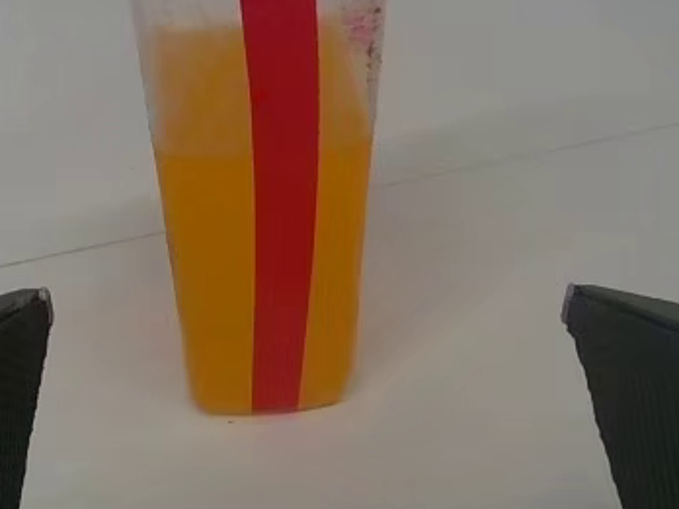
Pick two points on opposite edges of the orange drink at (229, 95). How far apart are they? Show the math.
Actual size ≈ 4.1 cm
Edge pixels: (147, 95), (375, 95)
Apparent size = 375 - 147 = 228 px
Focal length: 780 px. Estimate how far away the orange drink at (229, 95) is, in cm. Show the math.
Depth = focal length * actual size / apparent size = 780 * 4.1 / 228 = 14.0 cm
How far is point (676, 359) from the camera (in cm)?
7.9
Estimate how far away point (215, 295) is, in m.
0.163
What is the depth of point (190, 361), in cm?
17.9
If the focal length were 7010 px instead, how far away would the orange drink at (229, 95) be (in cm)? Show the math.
Depth = focal length * actual size / apparent size = 7010 * 4.1 / 228 = 126.1 cm
